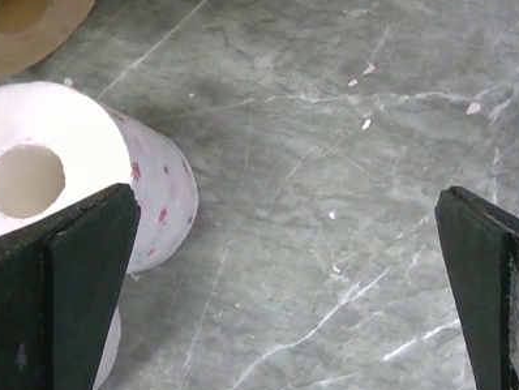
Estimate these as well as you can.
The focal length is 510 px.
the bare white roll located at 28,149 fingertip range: 17.6 centimetres
